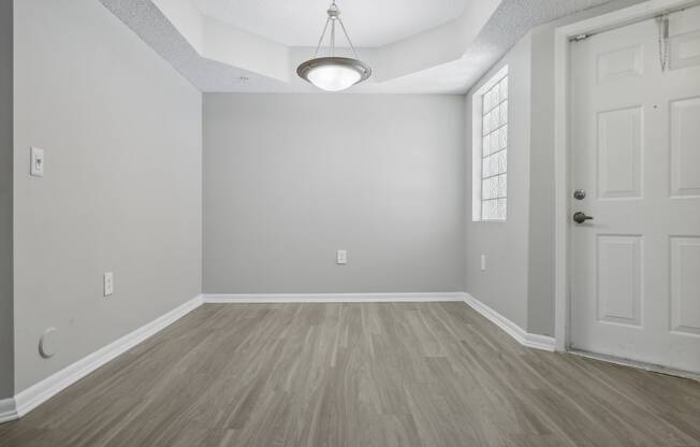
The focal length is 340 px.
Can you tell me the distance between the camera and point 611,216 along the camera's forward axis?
2.09 metres

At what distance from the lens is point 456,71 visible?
3006mm

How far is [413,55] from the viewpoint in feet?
10.1

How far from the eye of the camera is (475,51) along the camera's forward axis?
8.68 feet

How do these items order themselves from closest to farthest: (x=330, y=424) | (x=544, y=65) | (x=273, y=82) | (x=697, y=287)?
1. (x=330, y=424)
2. (x=697, y=287)
3. (x=544, y=65)
4. (x=273, y=82)

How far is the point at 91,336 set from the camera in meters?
1.94

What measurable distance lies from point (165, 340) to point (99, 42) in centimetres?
196

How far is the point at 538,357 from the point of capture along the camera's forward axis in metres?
2.11

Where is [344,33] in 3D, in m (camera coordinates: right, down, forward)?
(-0.05, -1.72, 3.07)

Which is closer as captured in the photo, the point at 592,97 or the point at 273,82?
the point at 592,97

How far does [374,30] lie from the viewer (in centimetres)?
302

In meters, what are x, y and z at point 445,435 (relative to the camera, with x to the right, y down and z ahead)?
(0.37, 0.83, 1.33)

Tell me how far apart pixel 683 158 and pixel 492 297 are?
1.57 m

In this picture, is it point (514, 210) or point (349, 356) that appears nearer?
point (349, 356)

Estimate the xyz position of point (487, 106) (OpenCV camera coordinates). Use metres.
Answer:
(1.32, -1.12, 3.24)

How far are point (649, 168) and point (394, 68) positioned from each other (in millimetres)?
2133

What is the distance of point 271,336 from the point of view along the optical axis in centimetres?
248

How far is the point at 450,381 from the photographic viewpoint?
1.77m

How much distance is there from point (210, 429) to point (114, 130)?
1877 millimetres

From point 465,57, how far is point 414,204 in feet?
4.69

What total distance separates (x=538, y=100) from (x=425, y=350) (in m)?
1.84

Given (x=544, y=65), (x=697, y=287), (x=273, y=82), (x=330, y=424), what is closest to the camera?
(x=330, y=424)
